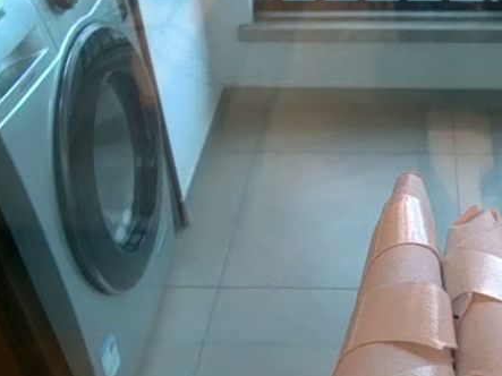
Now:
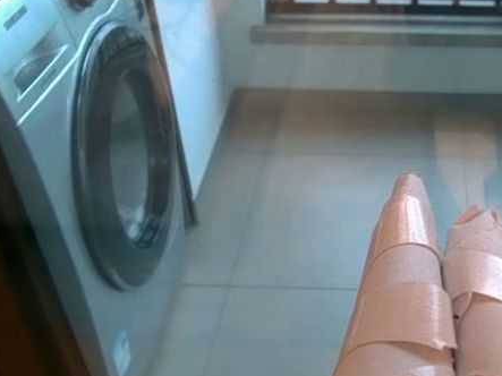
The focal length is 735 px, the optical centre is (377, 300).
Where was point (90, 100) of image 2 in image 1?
[72, 103]
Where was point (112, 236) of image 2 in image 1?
[97, 239]
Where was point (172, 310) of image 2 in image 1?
[160, 314]
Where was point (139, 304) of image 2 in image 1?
[127, 307]
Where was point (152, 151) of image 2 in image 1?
[138, 153]
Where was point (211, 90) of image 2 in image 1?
[199, 90]
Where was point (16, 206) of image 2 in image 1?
out of view
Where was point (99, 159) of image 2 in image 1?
[83, 161]
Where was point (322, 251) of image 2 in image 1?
[312, 252]
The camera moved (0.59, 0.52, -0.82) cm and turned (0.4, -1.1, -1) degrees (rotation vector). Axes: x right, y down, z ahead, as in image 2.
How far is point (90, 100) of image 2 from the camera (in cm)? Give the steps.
Same point in image 1: (72, 103)
Lens distortion: small
Corrected for the turn = (72, 103) rotated by (-0.4, 1.1, 1) degrees = (92, 105)
Parallax in y = 105 - 100 = 5 px, too small to triangulate
Depth ≈ 70.5 cm
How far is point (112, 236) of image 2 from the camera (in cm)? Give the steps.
Same point in image 1: (97, 239)
Lens distortion: small
Corrected for the turn = (97, 239) rotated by (-0.4, 1.1, 1) degrees = (114, 240)
Parallax in y = 240 - 236 = 4 px, too small to triangulate
Depth ≈ 82.8 cm
